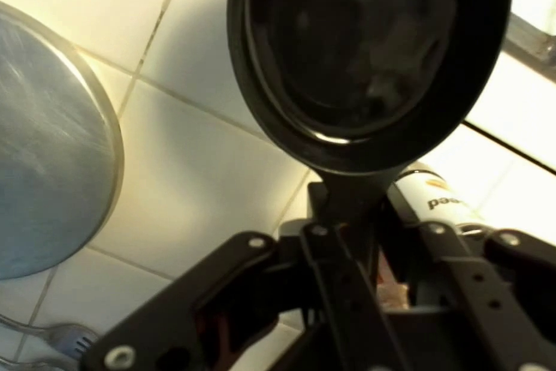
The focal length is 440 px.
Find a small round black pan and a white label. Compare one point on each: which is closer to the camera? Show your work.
Small round black pan: at (369, 47), depth ~ 16.5 cm
White label: at (435, 199), depth ~ 21.6 cm
Compare the depths: 16.5 < 21.6
Answer: small round black pan
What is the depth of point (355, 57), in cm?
16.7
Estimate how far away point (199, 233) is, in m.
0.275
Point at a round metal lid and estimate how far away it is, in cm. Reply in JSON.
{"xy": [28, 119], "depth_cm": 21.6}
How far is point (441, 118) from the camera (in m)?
0.156
